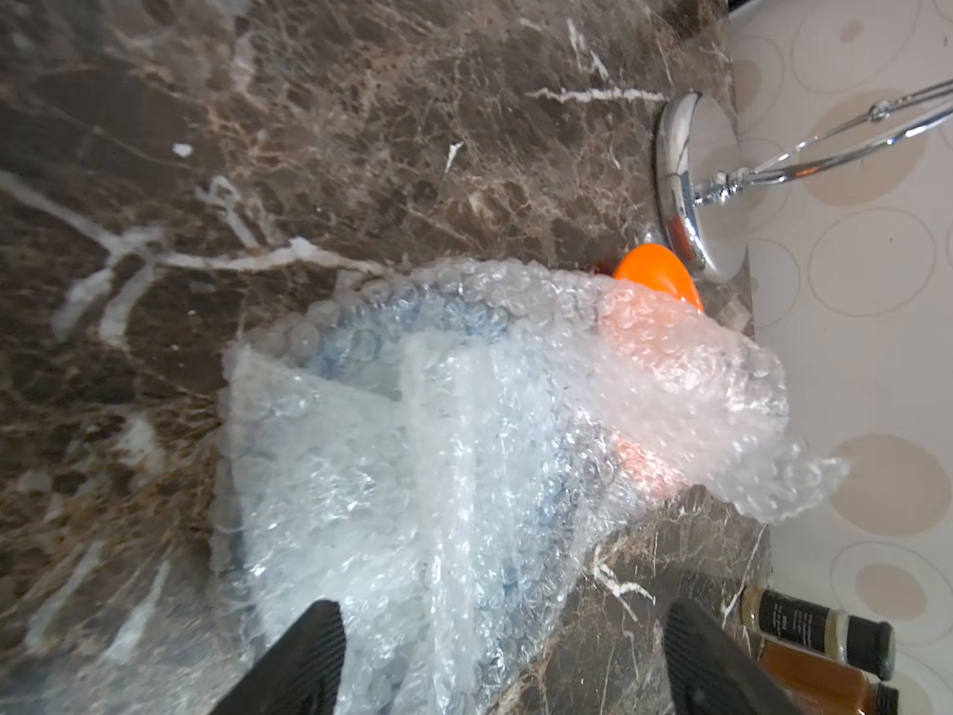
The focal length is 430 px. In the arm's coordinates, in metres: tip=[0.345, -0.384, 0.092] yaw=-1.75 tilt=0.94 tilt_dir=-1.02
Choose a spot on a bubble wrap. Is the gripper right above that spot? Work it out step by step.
Bubble wrap: at (371, 520)
Where the gripper would land: (382, 570)
Error right in the image ≈ -0.003 m
Error up in the image ≈ 0.014 m
Image right, in the arm's axes = (cos(yaw), sin(yaw)) = (cos(-1.75), sin(-1.75)) = (-0.178, -0.984)
Image up, in the arm's axes = (-sin(yaw), cos(yaw)) = (0.984, -0.178)
Move = error right · image right + error up · image up = -0.003 · (-0.178, -0.984) + 0.014 · (0.984, -0.178) = (0.014, 0.000) m
New position = tip + move = (0.345, -0.384) + (0.014, 0.000) = (0.359, -0.384) m
Distance to move = √(0.014² + 0.000²) = 0.014 m
Lined up (within 0.02 m)? 0.014 < 0.02, so yes
